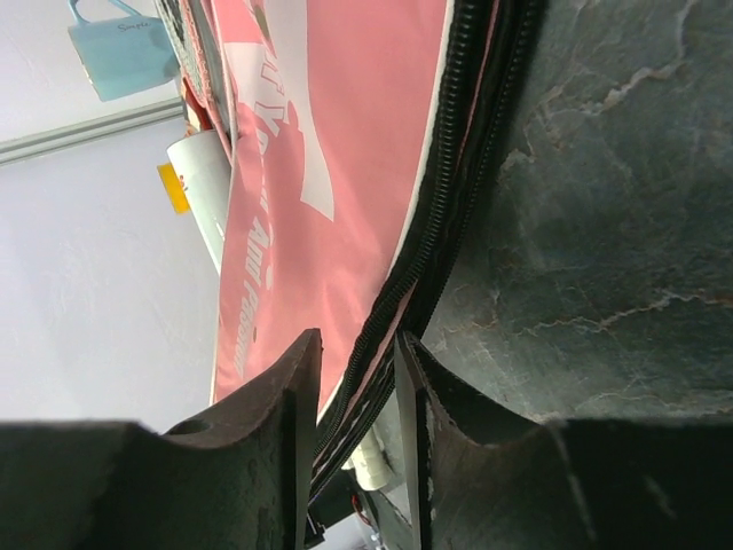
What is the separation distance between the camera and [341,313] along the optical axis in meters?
0.184

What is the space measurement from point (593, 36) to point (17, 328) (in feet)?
3.436

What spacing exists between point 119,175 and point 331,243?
0.902 metres

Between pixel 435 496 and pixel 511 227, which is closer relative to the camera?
pixel 435 496

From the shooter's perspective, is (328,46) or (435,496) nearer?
(435,496)

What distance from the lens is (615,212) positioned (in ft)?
0.275

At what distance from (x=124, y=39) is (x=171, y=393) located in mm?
654

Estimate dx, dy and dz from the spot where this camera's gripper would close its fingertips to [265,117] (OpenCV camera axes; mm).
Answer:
(-45, -95, 61)

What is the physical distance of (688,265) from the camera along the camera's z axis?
0.075m

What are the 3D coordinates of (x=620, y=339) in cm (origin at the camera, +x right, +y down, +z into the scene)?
(5.5, 1.4, 9.5)

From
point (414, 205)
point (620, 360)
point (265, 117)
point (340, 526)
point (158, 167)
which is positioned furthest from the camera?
point (340, 526)

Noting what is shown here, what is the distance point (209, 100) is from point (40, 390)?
72.6 cm

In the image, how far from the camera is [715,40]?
60mm

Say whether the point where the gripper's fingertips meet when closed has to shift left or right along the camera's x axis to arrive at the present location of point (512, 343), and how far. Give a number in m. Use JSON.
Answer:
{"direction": "right", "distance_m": 0.046}

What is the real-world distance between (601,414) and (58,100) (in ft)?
3.341

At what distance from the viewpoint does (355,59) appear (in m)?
0.130

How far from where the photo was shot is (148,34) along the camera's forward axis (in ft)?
1.710

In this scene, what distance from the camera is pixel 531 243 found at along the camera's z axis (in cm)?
10.9

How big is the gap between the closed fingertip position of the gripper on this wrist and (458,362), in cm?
4.7

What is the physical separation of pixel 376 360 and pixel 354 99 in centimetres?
8.9

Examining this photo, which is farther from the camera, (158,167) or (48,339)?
(48,339)

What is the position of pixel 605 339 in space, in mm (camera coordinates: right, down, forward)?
(54, 14, 99)

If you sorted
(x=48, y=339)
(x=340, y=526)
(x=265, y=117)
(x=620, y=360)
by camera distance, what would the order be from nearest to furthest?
(x=620, y=360)
(x=265, y=117)
(x=48, y=339)
(x=340, y=526)

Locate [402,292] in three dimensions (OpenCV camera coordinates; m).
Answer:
(0.012, 0.005, 0.141)

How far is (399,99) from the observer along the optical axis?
124 millimetres

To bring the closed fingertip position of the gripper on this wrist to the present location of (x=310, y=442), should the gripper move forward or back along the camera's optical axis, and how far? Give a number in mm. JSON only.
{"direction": "back", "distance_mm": 36}

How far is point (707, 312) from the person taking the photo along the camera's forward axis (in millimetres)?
75
